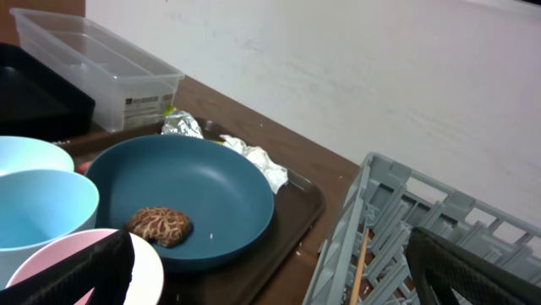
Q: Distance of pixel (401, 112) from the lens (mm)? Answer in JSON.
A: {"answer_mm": 548}
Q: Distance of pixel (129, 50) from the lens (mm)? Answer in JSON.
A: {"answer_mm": 524}
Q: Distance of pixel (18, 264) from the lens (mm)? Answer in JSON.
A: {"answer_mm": 162}
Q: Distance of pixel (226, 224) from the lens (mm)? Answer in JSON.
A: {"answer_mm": 332}
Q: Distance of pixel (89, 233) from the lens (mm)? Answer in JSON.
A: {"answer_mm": 175}
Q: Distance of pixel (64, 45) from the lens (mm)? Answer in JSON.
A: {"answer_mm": 408}
